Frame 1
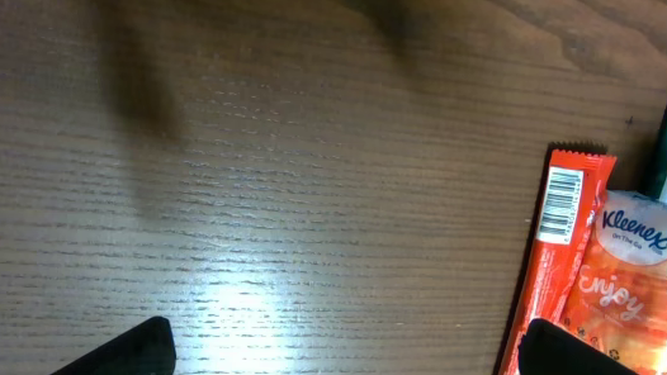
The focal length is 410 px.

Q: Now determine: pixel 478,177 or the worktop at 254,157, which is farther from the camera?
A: Pixel 478,177
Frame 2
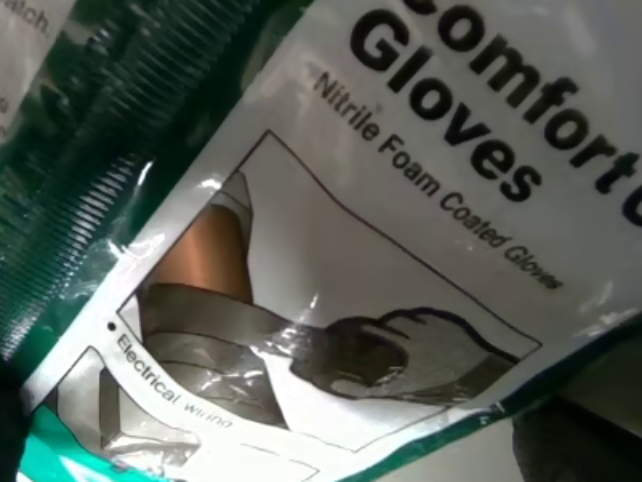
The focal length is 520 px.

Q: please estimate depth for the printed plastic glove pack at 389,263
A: 3.1 inches
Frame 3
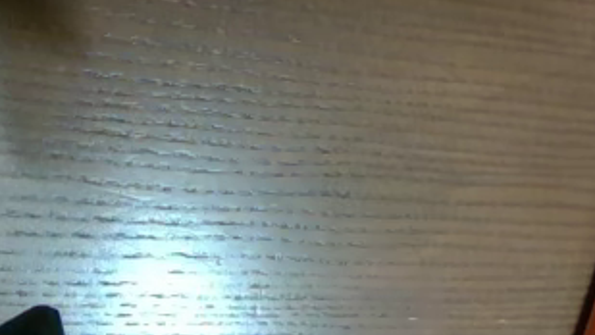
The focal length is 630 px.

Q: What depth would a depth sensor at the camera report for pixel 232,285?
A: 6.6 inches
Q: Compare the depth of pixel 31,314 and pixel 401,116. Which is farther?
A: Pixel 401,116
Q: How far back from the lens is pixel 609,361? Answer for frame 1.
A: 2.7 inches
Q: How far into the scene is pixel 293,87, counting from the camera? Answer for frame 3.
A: 6.0 inches
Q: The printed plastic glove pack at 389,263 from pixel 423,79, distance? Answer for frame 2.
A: 1.1 inches
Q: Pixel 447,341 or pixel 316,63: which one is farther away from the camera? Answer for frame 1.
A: Pixel 447,341
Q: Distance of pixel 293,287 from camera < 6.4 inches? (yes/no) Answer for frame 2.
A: Yes
